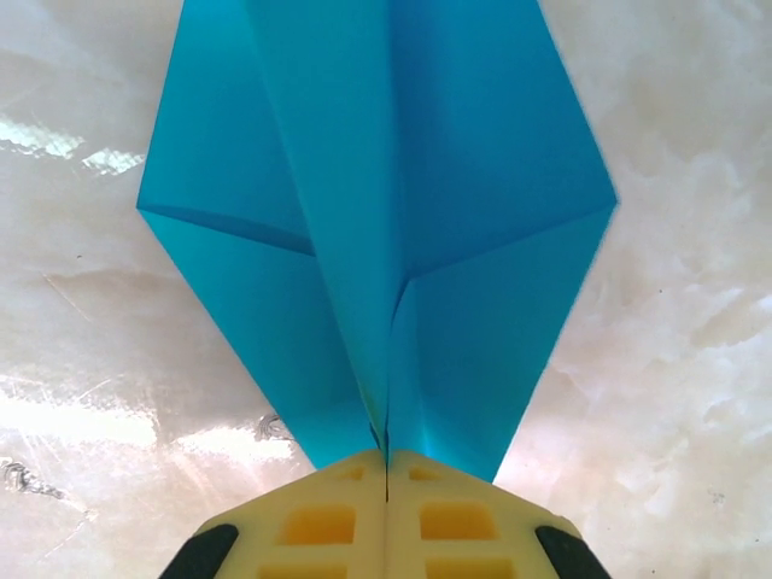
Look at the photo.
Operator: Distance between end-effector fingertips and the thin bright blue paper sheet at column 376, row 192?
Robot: About 58 mm.
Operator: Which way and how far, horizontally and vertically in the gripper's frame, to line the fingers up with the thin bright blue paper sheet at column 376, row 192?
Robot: 2 mm to the left, 48 mm up.
